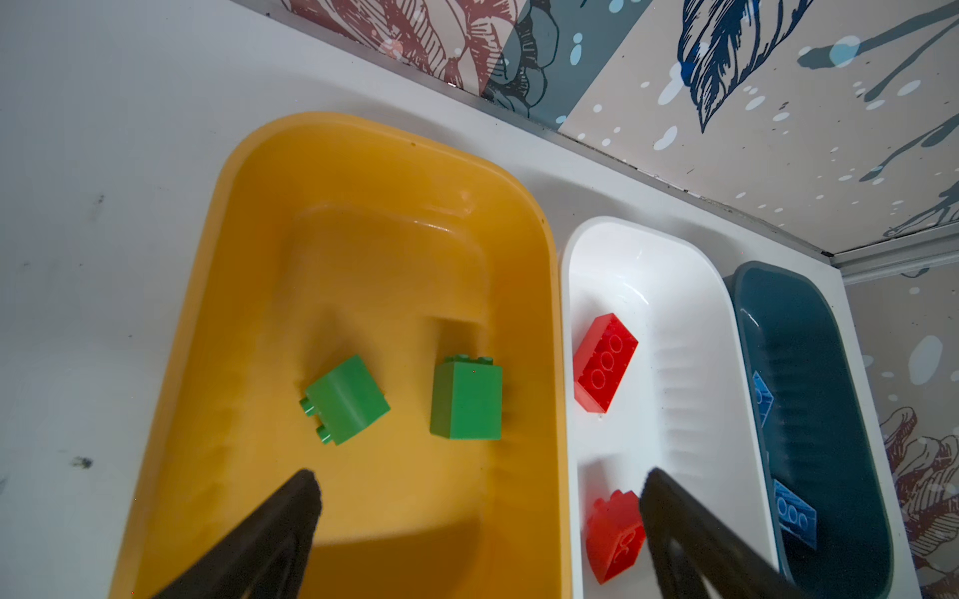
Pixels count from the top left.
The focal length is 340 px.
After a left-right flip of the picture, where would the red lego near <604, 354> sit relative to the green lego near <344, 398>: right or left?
left
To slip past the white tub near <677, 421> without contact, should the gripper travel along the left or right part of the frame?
left
